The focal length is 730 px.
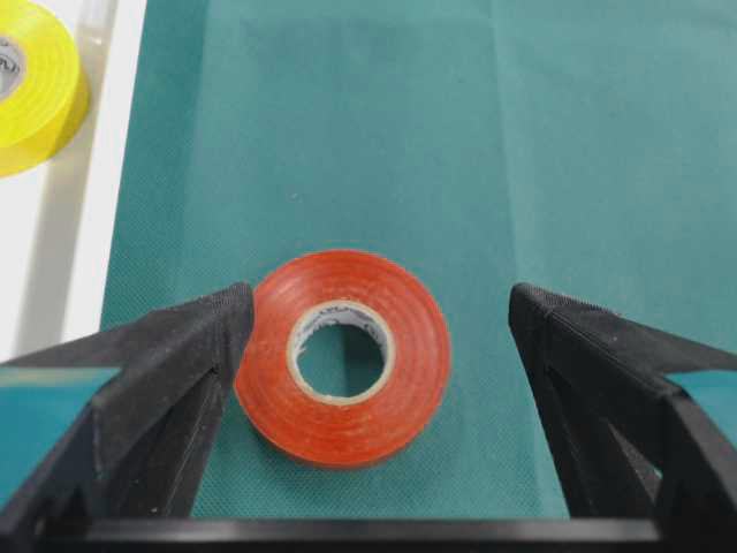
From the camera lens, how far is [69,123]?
28.3 centimetres

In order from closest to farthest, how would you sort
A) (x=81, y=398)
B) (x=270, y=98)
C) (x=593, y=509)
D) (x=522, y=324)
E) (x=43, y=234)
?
1. (x=81, y=398)
2. (x=593, y=509)
3. (x=522, y=324)
4. (x=43, y=234)
5. (x=270, y=98)

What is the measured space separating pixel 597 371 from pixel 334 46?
23.3cm

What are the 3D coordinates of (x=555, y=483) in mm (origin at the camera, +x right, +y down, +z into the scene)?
(66, 71, 246)

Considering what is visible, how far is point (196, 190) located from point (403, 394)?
11.6 centimetres

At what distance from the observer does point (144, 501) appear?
0.12 metres

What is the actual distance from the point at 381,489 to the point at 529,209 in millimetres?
121

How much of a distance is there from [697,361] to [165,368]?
81 mm

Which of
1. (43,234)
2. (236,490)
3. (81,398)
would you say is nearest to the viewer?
(81,398)

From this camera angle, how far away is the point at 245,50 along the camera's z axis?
0.31m

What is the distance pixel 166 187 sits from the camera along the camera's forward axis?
0.28 m

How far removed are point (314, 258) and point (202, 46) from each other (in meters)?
0.12

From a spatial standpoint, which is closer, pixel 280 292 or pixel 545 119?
pixel 280 292

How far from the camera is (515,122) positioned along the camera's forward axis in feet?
0.99

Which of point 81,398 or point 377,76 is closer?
point 81,398

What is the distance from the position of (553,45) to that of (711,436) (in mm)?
262

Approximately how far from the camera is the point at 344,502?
0.24m

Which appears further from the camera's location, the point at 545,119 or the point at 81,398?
the point at 545,119

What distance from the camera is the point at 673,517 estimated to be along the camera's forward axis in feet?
0.30

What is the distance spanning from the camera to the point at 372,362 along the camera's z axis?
0.848 feet

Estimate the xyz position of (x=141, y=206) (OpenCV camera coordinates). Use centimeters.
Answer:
(-8.3, -2.5, 28.0)

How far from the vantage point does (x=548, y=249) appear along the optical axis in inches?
11.03

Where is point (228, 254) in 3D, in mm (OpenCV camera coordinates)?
(-49, -6, 274)
